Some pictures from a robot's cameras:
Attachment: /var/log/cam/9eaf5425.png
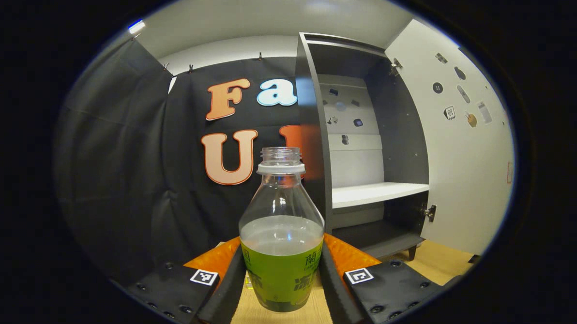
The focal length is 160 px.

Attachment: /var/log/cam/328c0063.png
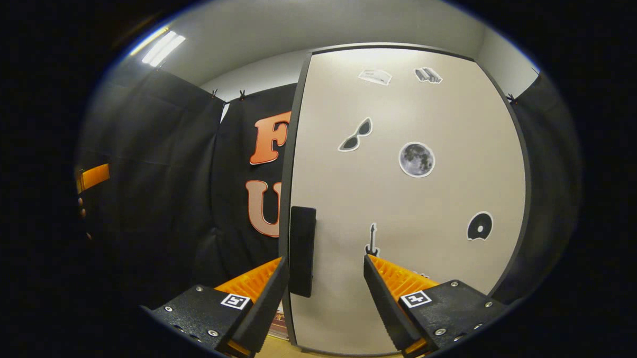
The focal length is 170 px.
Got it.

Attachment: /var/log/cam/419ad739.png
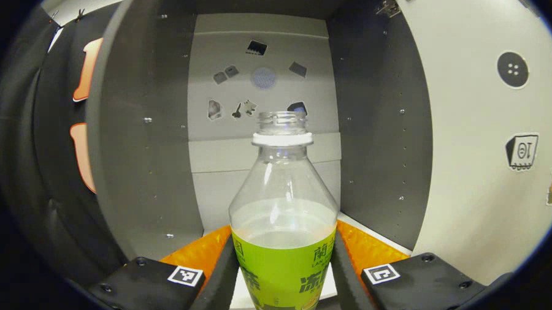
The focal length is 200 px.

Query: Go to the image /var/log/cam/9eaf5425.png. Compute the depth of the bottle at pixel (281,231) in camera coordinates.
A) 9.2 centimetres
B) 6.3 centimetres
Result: A
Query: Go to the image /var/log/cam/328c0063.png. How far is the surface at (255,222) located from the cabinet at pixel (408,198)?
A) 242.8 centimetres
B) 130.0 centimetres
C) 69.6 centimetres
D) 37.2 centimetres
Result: C
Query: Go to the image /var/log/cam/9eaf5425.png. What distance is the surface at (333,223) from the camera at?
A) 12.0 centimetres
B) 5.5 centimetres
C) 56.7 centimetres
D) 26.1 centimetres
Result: C
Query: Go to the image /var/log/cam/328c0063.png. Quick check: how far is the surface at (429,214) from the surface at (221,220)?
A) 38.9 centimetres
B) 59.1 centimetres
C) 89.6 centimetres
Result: C
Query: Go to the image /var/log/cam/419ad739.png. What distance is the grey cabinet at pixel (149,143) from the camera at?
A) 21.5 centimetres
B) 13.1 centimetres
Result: A
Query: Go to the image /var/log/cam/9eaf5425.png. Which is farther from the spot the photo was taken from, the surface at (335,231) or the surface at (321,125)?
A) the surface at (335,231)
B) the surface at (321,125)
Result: A
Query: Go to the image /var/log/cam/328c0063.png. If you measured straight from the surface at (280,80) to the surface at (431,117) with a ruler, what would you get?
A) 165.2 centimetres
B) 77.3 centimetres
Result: A
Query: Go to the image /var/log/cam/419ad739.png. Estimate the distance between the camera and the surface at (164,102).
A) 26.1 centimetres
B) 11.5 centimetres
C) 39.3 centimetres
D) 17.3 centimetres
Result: A
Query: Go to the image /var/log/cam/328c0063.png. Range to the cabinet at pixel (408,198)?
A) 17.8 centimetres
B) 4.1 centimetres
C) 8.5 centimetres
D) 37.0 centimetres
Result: A
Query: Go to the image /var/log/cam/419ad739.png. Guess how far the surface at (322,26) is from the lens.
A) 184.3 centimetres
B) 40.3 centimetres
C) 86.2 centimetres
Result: B
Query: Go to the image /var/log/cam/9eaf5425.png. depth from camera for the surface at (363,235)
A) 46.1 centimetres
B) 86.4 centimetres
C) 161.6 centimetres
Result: A
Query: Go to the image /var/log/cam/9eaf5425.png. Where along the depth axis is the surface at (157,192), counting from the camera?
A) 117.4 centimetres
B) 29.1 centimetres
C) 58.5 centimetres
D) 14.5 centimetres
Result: C
